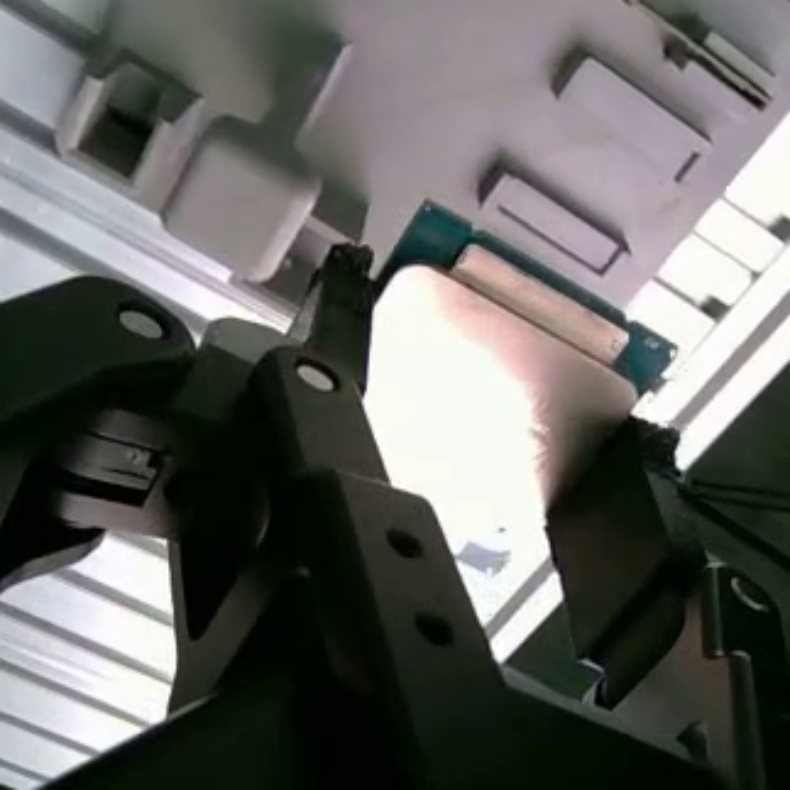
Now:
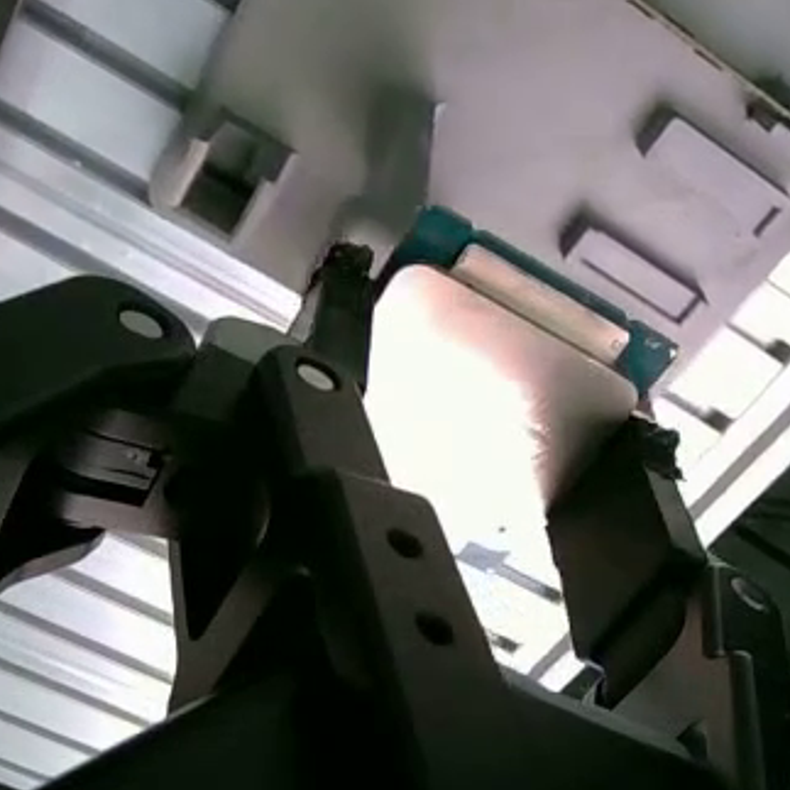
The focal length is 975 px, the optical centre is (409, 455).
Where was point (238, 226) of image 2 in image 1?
[137, 169]
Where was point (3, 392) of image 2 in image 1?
on the gripper
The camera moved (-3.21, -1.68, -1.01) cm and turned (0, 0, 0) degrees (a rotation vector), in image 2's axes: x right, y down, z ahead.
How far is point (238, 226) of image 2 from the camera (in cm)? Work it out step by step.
Match in image 1: (137, 169)
Lens distortion: small
Without the rotation = (137, 169) rotated by (0, 0, 0) degrees = (137, 169)
Disparity in x = 137 - 238 = -101 px
Pixels from centre = 137 - 409 = -272 px
Depth = (focal length · move right - pixels from centre · move ahead) / disparity = (975 · (-3.21) - (-272) · (-1.01)) / (-101) = (-3129.75 - 274.72) / (-101) = -3404.47 / (-101) = 33.7 cm
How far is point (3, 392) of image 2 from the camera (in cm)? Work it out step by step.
Match in image 1: it moves with the camera, so can't triangulate
Depth ≈ 8.7 cm
